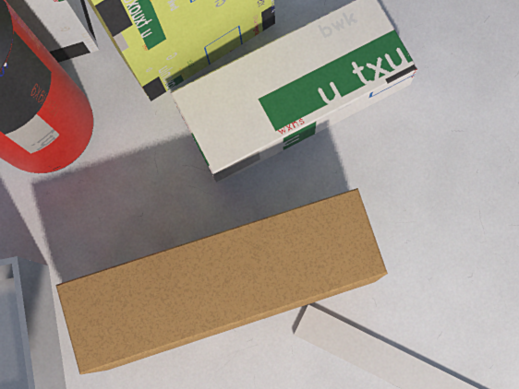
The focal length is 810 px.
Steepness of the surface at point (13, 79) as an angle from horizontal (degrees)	90
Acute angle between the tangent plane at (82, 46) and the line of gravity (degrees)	0
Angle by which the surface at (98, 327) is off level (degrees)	0
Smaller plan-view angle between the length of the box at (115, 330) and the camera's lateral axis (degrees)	18
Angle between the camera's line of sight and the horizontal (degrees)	80
